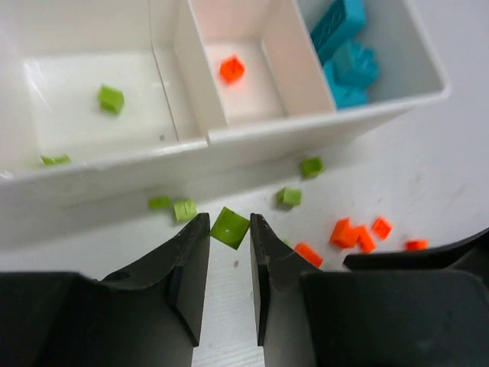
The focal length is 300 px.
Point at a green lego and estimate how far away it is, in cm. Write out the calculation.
Location: (230, 228)
Opposite edges: (216, 220), (244, 236)
Size in the image = √((244 - 216)² + (236 - 220)²) = 32 px
Actual size ≈ 1.6 cm
Distance from the camera = focal length × actual size / size in the image = 300 × 1.6 / 32 = 15.0 cm
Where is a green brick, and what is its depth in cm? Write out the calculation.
Location: (311, 167)
Opposite edges: (301, 171), (323, 164)
Size in the image = √((323 - 301)² + (171 - 164)²) = 23 px
Actual size ≈ 2.1 cm
Distance from the camera = focal length × actual size / size in the image = 300 × 2.1 / 23 = 27.4 cm
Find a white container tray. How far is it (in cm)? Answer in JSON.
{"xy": [186, 125], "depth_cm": 25.5}
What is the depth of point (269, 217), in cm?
26.1
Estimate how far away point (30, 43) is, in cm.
22.3
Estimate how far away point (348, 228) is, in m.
0.263
